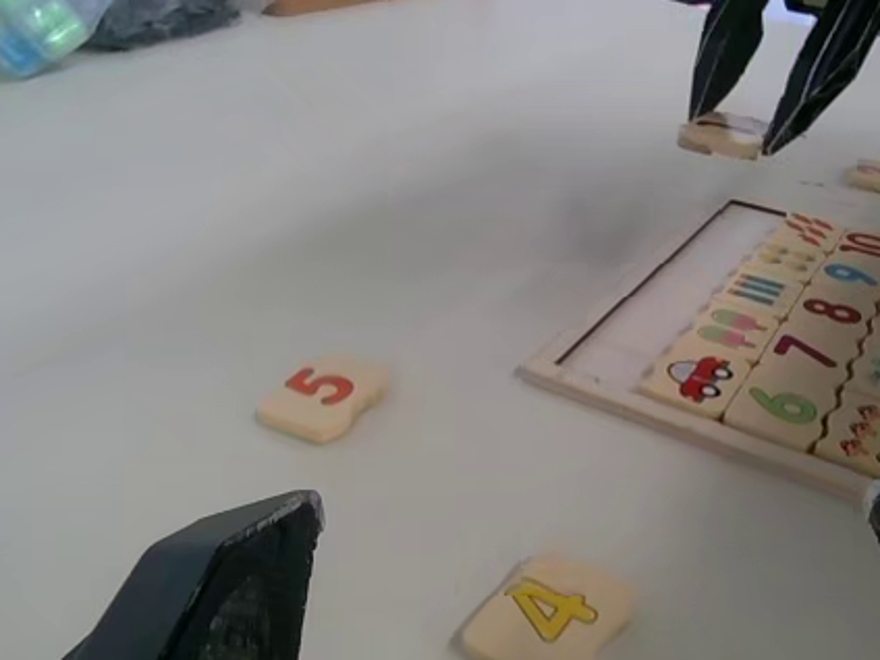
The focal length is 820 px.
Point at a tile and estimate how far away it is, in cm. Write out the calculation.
Position in the image: (542, 631)
Endpoints: (499, 589), (598, 654)
Size in pixels = √((598 - 499)² + (654 - 589)²) = 118 px
Actual size ≈ 2.7 cm
Distance from the camera = focal length · actual size / size in pixels = 820 · 2.7 / 118 = 18.8 cm
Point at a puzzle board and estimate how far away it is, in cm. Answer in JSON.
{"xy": [791, 341], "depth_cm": 28.4}
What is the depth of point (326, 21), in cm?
65.4
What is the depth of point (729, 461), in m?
0.233
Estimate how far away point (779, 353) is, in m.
0.276
